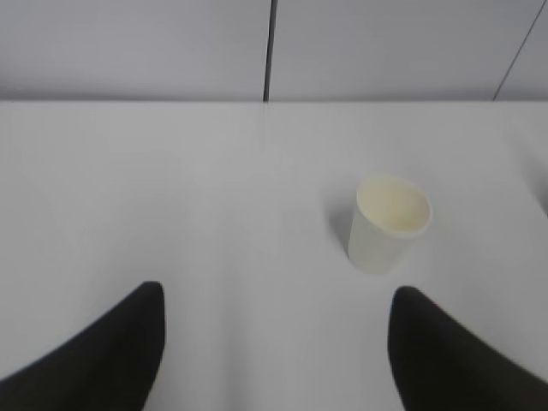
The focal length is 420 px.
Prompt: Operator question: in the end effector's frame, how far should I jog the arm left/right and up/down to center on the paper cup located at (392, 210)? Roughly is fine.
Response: right by 0.12 meters, down by 0.10 meters

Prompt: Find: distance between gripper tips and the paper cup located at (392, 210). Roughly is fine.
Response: approx. 0.34 meters

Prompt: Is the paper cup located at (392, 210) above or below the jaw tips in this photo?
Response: above

